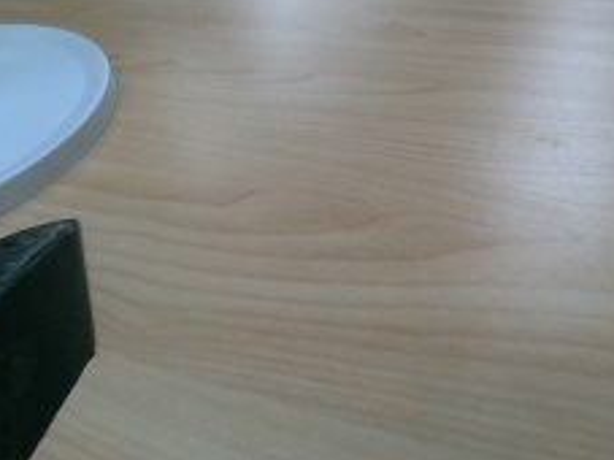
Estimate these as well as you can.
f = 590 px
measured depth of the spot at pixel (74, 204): 23.6 cm
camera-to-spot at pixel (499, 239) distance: 19.9 cm
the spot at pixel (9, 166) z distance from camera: 24.4 cm
